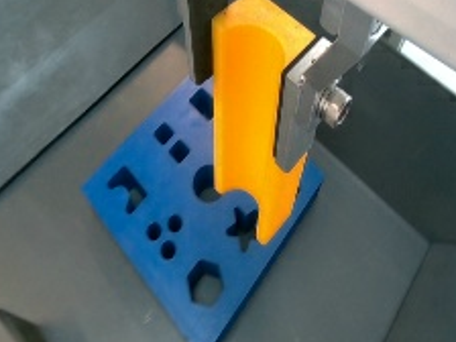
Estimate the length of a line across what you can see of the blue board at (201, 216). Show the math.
Actual size ~ 23.1 cm
Opposite edges: (118, 150), (266, 268)
Apparent size = sqrt((266 - 118)**2 + (268 - 150)**2) = 189 px
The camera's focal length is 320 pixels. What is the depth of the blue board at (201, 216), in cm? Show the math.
Distance = focal length * actual size / apparent size = 320 * 23.1 / 189 = 39.1 cm
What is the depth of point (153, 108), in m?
0.52
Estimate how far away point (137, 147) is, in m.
0.44
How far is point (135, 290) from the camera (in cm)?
41.3
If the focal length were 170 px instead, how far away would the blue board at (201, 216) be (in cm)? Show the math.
Distance = focal length * actual size / apparent size = 170 * 23.1 / 189 = 20.8 cm
